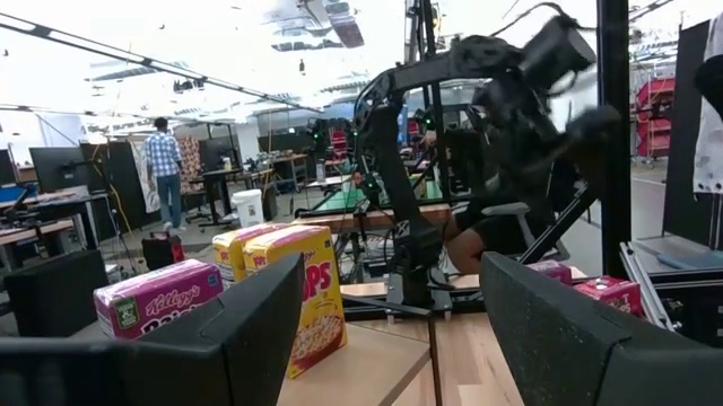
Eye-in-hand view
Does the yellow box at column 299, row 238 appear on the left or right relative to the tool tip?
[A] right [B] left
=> B
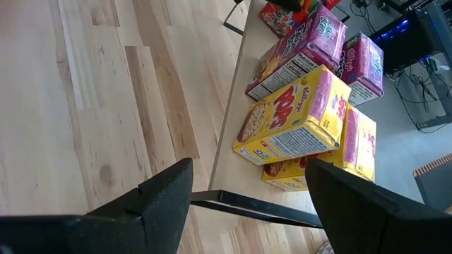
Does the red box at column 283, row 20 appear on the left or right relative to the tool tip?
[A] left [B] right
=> B
